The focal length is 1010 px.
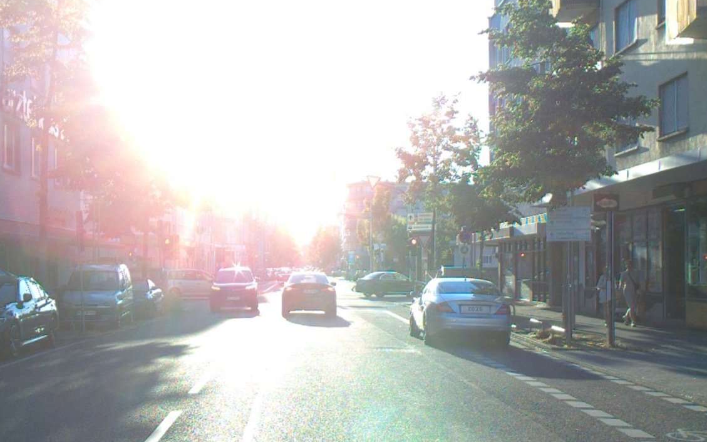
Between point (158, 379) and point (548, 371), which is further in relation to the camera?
point (548, 371)

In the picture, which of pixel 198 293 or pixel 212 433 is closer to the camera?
pixel 212 433

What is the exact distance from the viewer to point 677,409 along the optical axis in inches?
463

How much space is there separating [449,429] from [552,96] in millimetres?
14521

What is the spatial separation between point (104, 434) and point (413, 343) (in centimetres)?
1246

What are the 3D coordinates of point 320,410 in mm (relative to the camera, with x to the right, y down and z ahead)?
(-342, 1894, 10574)

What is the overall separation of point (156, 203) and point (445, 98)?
1389 cm

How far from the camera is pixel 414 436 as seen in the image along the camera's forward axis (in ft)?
30.1

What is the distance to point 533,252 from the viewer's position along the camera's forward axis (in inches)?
1767

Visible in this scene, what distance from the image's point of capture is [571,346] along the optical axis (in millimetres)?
21506

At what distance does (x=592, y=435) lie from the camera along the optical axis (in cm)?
953

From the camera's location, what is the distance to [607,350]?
2043cm

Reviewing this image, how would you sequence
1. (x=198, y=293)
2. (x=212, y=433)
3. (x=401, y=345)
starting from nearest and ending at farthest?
(x=212, y=433)
(x=401, y=345)
(x=198, y=293)

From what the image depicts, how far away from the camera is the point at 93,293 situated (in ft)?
89.8

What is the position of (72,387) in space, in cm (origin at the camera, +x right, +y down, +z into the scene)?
(-364, 206, 1295)

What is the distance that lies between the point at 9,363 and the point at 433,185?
30145 millimetres

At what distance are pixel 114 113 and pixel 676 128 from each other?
15.2 meters

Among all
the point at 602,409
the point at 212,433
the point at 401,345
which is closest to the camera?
the point at 212,433

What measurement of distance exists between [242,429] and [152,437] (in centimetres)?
83

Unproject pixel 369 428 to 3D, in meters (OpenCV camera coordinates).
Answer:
(0.16, 1.87, 9.52)

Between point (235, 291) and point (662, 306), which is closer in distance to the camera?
point (662, 306)

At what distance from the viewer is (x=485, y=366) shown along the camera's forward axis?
16.2m

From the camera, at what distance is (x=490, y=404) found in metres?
11.5
